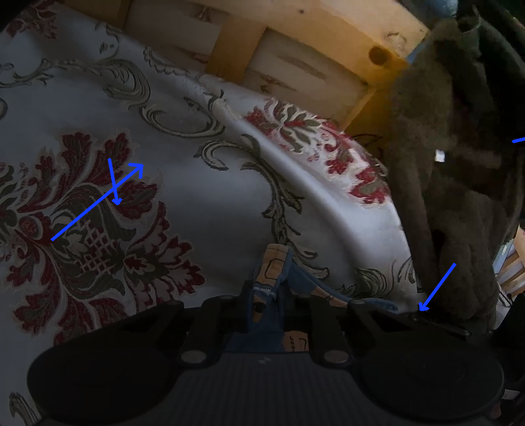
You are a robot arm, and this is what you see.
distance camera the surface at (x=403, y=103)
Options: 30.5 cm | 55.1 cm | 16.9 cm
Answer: 16.9 cm
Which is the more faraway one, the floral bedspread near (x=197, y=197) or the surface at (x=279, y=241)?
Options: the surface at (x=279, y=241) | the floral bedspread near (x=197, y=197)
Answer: the surface at (x=279, y=241)
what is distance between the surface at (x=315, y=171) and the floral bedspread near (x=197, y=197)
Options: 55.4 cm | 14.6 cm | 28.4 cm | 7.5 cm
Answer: 7.5 cm
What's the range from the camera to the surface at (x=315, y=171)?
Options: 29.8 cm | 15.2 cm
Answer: 15.2 cm
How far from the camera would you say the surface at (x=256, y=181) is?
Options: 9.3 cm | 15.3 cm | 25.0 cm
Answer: 15.3 cm
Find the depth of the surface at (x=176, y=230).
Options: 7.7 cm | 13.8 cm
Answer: 13.8 cm
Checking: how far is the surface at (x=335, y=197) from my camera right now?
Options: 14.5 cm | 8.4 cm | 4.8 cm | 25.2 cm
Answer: 14.5 cm
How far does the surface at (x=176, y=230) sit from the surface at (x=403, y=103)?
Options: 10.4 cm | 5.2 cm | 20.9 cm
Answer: 20.9 cm
